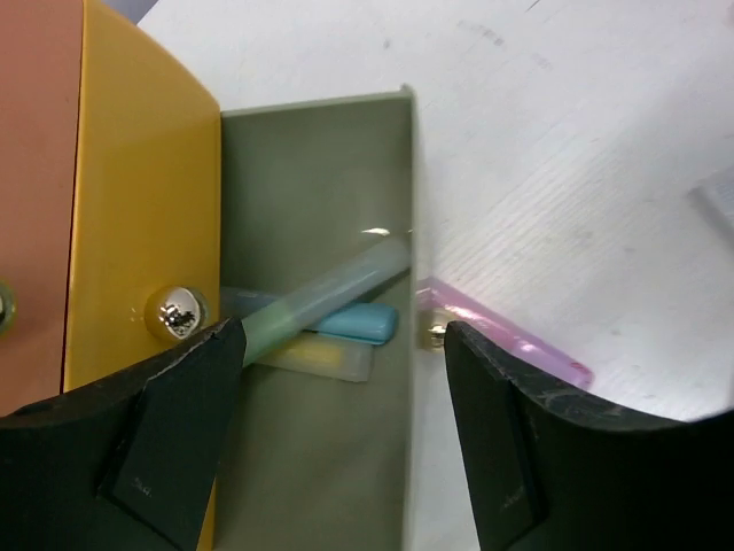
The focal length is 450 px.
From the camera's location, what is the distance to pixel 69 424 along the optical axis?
64 mm

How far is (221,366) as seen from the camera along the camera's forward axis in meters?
0.131

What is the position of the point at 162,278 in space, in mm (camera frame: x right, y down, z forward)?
(-78, -1, 178)

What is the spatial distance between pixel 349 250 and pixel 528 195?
0.114 meters

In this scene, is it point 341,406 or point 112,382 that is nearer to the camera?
point 112,382

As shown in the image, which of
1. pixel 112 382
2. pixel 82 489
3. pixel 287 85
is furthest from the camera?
pixel 287 85

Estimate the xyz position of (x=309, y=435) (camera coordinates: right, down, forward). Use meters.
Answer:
(-0.029, 0.091, 0.263)

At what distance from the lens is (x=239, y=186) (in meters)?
0.256

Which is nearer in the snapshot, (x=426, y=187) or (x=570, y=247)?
(x=570, y=247)

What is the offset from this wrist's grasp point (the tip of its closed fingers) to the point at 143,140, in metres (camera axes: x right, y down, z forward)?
(-0.078, -0.071, 0.025)

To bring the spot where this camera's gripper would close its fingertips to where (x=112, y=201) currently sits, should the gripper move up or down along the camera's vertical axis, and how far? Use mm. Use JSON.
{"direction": "up", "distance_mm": 45}

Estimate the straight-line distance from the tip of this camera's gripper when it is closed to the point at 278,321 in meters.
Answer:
0.105

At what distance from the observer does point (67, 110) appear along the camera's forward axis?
0.486 ft

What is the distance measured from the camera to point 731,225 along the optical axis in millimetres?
241

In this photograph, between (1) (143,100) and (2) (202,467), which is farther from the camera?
(1) (143,100)

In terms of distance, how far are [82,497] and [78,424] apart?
0.011 meters

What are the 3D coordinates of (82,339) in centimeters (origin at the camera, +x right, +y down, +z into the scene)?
(-9.0, 1.9, 14.4)

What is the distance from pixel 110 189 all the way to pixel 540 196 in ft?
0.744

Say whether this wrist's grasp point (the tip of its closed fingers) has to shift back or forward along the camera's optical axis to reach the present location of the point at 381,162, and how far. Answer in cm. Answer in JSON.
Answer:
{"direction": "forward", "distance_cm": 8.1}

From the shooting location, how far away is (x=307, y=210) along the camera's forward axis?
261mm

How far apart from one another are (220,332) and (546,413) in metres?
0.092

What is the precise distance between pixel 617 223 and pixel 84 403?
0.271m

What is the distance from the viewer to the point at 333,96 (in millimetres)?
312

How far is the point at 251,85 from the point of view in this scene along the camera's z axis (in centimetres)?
33.0

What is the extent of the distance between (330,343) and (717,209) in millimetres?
225

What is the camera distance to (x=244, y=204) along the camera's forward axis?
263 millimetres

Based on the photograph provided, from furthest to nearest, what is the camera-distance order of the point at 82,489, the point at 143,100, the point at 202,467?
the point at 143,100, the point at 202,467, the point at 82,489
